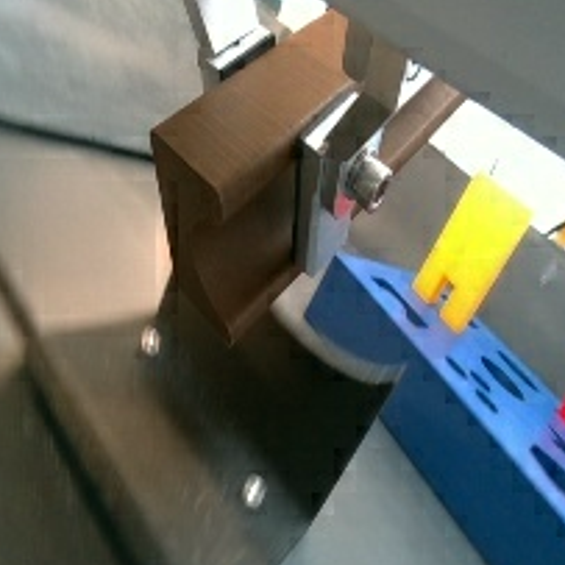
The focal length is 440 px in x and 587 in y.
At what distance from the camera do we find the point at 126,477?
160mm

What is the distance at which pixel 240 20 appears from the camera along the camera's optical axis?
0.132 meters

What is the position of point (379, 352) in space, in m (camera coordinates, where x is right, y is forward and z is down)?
(0.072, 0.327, 0.039)

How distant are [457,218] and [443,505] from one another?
0.649 feet

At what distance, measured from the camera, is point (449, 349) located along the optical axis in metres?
0.351

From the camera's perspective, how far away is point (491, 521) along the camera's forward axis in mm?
273

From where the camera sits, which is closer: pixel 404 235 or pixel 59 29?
pixel 59 29

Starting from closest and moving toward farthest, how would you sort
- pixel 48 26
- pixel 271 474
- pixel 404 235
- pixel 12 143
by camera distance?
pixel 271 474
pixel 12 143
pixel 48 26
pixel 404 235

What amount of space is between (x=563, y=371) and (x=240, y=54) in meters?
0.529

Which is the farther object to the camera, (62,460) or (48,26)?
(48,26)

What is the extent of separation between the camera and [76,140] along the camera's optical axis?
0.347m

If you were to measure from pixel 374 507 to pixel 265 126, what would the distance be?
0.630ft

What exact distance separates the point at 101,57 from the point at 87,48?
1.4 cm

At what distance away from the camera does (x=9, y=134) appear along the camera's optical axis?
298 millimetres

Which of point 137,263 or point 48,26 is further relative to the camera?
point 48,26

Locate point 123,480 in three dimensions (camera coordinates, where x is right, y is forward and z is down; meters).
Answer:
(-0.060, 0.159, 0.056)

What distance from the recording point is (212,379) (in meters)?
0.225

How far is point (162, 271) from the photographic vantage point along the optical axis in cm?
29.1

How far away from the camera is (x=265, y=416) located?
20.9 cm

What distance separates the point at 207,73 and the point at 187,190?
39 mm

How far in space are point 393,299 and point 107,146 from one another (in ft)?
0.862

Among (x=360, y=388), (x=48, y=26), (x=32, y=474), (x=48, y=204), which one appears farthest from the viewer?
(x=48, y=26)

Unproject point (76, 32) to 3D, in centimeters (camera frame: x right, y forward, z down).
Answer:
(-17.2, 35.4, -15.7)
